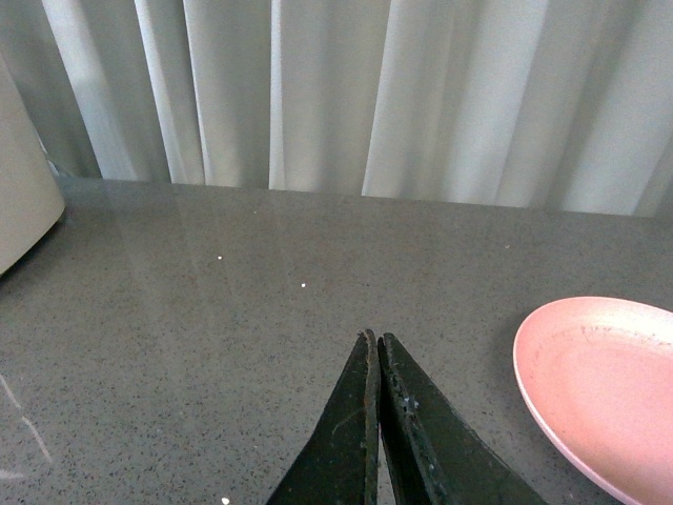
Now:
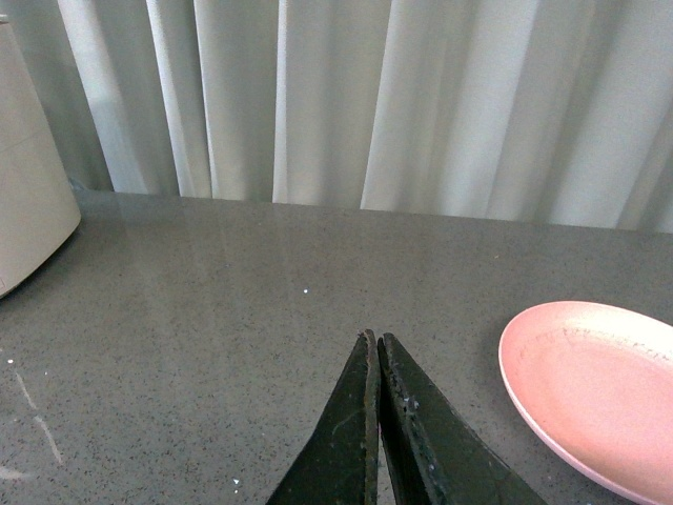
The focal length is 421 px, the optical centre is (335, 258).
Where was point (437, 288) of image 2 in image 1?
[444, 282]
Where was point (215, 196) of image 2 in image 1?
[208, 182]
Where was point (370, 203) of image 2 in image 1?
[372, 189]
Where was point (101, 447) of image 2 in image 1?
[78, 462]
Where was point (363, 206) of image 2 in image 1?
[364, 193]
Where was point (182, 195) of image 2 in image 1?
[173, 181]
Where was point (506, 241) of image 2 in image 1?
[516, 230]
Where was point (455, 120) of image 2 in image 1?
[463, 100]
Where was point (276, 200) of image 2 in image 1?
[272, 187]
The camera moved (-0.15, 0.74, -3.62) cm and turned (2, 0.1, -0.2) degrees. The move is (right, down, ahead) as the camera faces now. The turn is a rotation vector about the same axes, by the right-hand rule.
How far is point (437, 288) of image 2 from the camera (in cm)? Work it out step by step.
Same point in image 1: (444, 282)
Lens distortion: small
With the camera's turn undone = (444, 282) rotated by (-2, -0.1, 0.2) degrees = (443, 297)
Parallax in y = 297 - 288 = 9 px, too small to triangulate
Estimated depth ~ 53.1 cm
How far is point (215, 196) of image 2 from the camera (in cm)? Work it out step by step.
Same point in image 1: (208, 182)
Lens distortion: small
With the camera's turn undone = (208, 182) rotated by (-2, -0.1, 0.2) degrees = (208, 197)
Parallax in x = 208 - 215 = -7 px, too small to triangulate
Estimated depth ~ 75.8 cm
